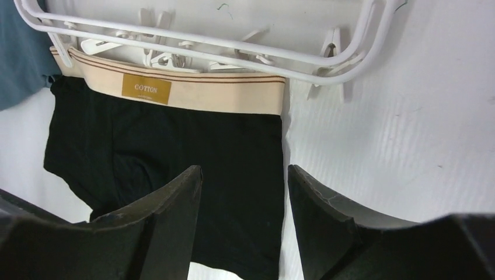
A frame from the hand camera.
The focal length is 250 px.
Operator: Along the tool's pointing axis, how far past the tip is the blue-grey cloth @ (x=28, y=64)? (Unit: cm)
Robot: 18.8
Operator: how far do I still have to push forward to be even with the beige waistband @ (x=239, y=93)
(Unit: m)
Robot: 0.089
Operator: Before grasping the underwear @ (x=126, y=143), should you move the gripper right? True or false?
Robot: false
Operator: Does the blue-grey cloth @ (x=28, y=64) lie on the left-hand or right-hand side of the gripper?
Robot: left
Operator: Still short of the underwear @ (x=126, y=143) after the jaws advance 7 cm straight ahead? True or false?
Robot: true
